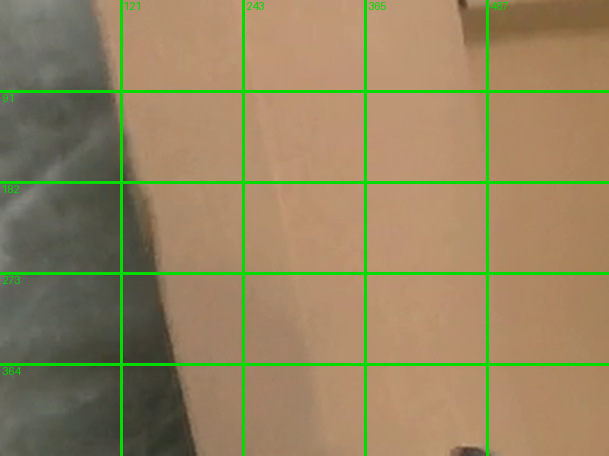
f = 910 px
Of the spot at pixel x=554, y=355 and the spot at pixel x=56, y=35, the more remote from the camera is the spot at pixel x=554, y=355.
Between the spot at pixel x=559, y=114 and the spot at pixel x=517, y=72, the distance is 1.4 inches.
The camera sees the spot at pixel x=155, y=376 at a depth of 13.1 inches.
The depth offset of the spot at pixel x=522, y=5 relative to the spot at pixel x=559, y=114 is -3.0 inches.
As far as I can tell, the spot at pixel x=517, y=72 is 18.2 inches from the camera.
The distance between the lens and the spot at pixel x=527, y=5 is 15.9 inches.
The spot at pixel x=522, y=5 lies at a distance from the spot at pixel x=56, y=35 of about 7.7 inches.
